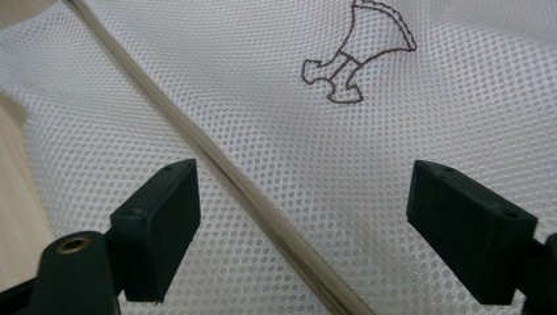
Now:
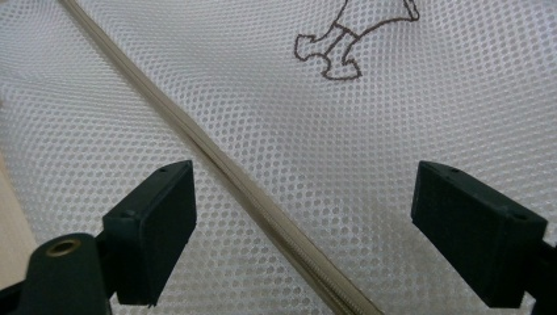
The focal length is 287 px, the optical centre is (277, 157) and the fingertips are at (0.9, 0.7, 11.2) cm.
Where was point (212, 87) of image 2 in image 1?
[226, 106]
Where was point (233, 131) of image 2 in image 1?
[245, 148]
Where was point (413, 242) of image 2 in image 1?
[408, 255]
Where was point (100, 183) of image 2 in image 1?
[121, 193]
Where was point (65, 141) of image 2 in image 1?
[88, 152]
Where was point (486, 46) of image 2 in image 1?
[477, 77]
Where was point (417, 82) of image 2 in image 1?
[414, 107]
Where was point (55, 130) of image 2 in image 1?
[80, 142]
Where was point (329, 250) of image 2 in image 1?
[332, 260]
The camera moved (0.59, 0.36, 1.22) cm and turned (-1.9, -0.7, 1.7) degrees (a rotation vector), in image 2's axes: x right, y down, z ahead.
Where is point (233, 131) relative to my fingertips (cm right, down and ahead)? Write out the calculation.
Same point in image 1: (245, 148)
Lens distortion: small
Without the rotation = (245, 148) rotated by (1.9, 0.7, -1.7) degrees = (248, 139)
Shift in x = 248 - 233 = 15 px
Pixels from centre = 248 - 277 = -29 px
Depth = (focal length * move right - pixels from centre * move ahead) / shift = (287 * 0.59 - (-29) * 1.22) / 15 = (169.33 - (-35.38)) / 15 = 204.71 / 15 = 13.6 cm
Right of the camera = (x - centre x) * depth / focal length = (233 - 277) * 13.6 / 287 = -2.1 cm
Down from the camera = (y - centre y) * depth / focal length = (131 - 157) * 13.6 / 287 = -1.2 cm
Offset = (right, down, depth) - fingertips = (-2.1, -1.2, 13.6) - (0.9, 0.7, 11.2) = (-3.0, -1.9, 2.4) cm
If I closed now, would that point be between the fingertips? no
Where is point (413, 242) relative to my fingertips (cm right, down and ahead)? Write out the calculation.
Same point in image 1: (408, 255)
Lens distortion: small
Without the rotation = (408, 255) rotated by (1.9, 0.7, -1.7) degrees = (414, 241)
Shift in x = 414 - 413 = 1 px, too small to triangulate
Estimated depth: about 11.5 cm
Right of the camera = (x - centre x) * depth / focal length = (413 - 277) * 11.5 / 287 = 5.4 cm
Down from the camera = (y - centre y) * depth / focal length = (242 - 157) * 11.5 / 287 = 3.4 cm
Offset = (right, down, depth) - fingertips = (5.4, 3.4, 11.5) - (0.9, 0.7, 11.2) = (4.5, 2.7, 0.3) cm
If I closed now, would that point be between the fingertips? no
